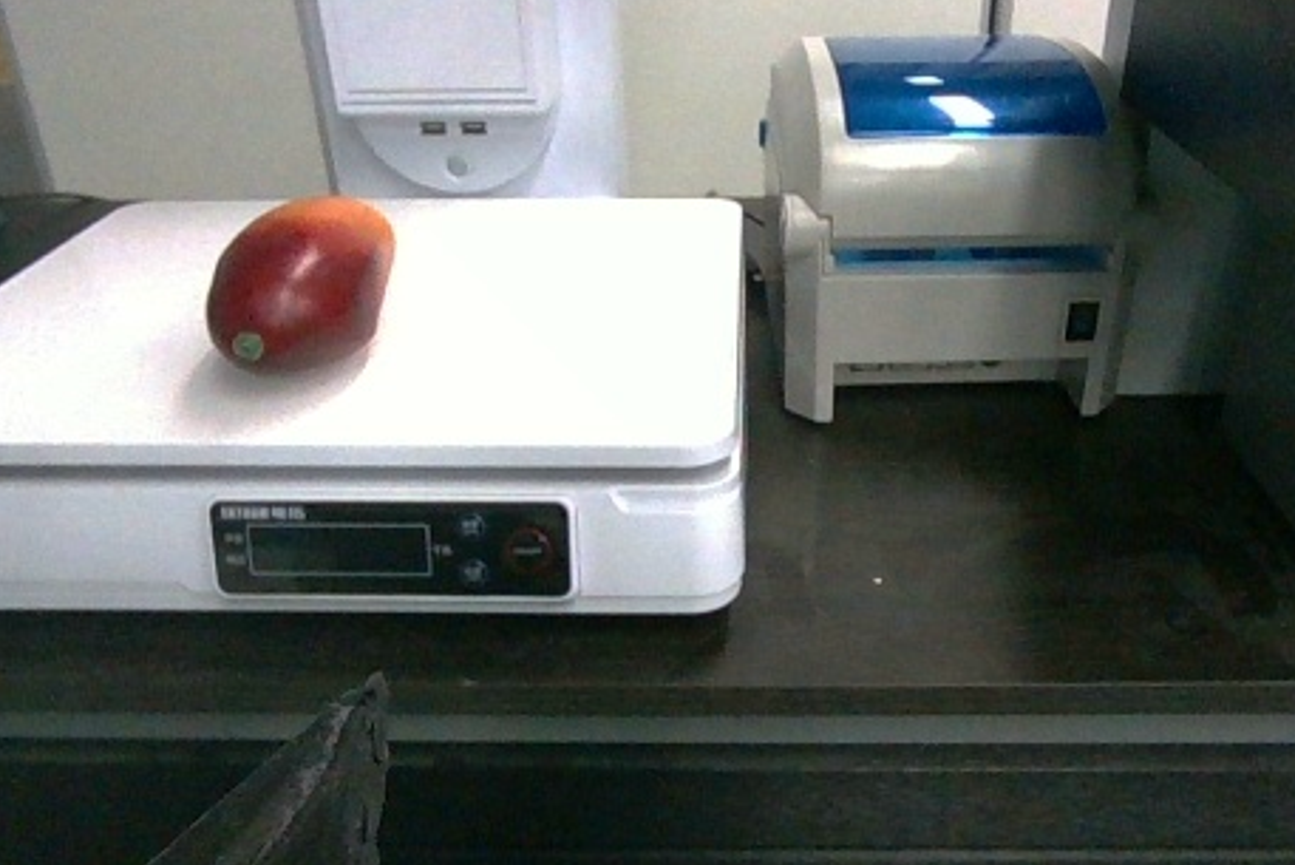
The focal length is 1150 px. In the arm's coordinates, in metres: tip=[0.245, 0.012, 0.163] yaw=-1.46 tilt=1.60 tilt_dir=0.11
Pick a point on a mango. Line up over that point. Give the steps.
Mango: at (296, 279)
Spot straight below the gripper: below the picture
Error right in the picture ≈ -0.174 m
Error up in the picture ≈ 0.317 m
Picture right, in the arm's axes = (cos(yaw), sin(yaw)) = (cos(-1.46), sin(-1.46)) = (0.111, -0.994)
Picture up, in the arm's axes = (-sin(yaw), cos(yaw)) = (0.994, 0.111)
Move = error right · picture right + error up · picture up = -0.174 · (0.111, -0.994) + 0.317 · (0.994, 0.111) = (0.296, 0.208) m
Target = tip + move = (0.245, 0.012) + (0.296, 0.208) = (0.541, 0.220) m
Length of the move = √(0.296² + 0.208²) = 0.362 m
Lined up already (within 0.02 m)? 0.362 ≥ 0.02, so no
